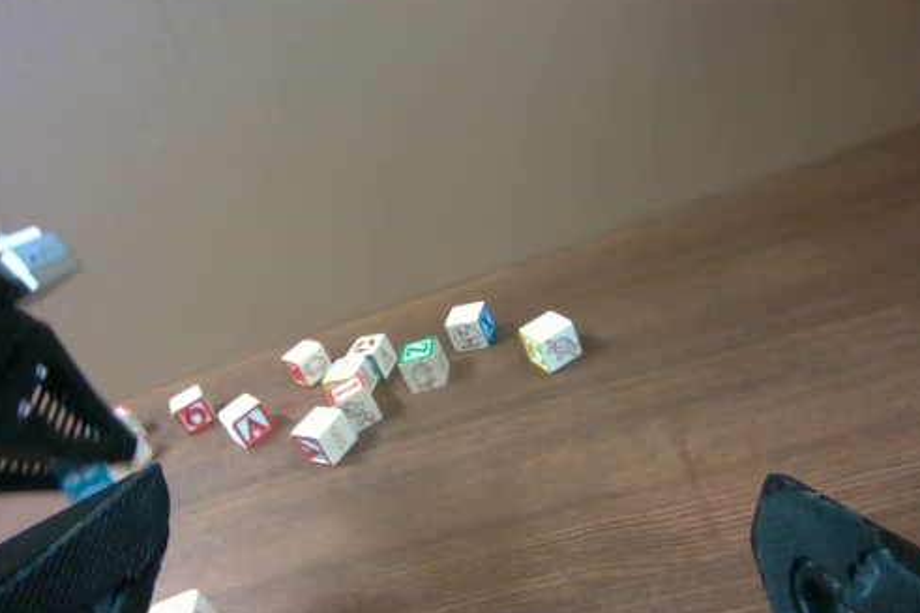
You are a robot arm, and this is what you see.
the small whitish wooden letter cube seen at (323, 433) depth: 43.8 centimeters
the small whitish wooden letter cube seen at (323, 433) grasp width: 4.1 centimeters
